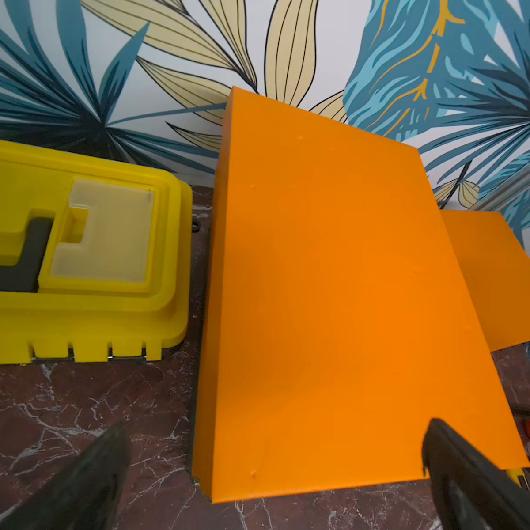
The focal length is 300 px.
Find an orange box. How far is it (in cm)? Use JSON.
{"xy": [344, 348], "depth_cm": 22.5}
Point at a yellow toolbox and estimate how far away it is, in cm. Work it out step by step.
Location: (23, 249)
Endpoints: (22, 363), (23, 145)
Size in pixels = sqrt((23 - 22)^2 + (363 - 145)^2) = 218 px
True size ≈ 17.4 cm
Depth = focal length * true size / size in pixels = 300 * 17.4 / 218 = 23.9 cm
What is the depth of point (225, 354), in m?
0.19
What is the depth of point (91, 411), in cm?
34.2
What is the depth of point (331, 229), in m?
0.28
